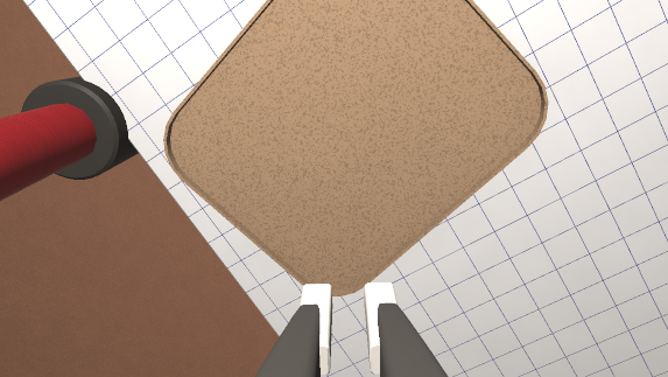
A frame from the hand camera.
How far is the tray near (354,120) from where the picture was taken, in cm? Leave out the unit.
40.5
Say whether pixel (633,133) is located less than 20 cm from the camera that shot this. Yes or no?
no
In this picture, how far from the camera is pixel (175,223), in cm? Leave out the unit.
138.1
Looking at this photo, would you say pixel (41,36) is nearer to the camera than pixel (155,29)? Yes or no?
no
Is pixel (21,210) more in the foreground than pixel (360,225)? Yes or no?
no
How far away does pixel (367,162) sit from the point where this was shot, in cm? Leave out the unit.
41.7
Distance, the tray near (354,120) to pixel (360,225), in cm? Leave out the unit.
10.0
